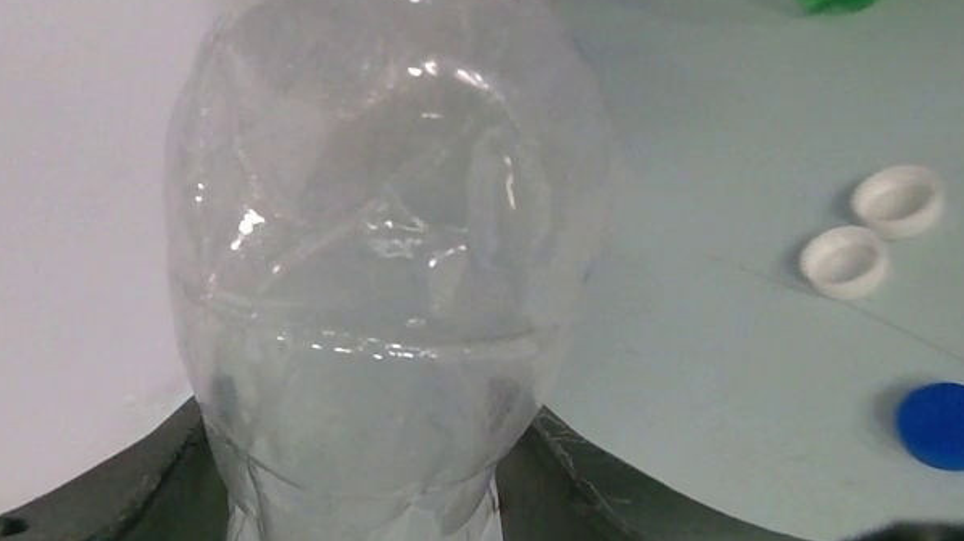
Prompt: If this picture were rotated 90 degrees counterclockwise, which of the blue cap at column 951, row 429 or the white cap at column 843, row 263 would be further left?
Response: the white cap

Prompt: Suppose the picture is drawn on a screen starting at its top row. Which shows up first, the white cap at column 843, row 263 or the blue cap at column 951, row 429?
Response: the white cap

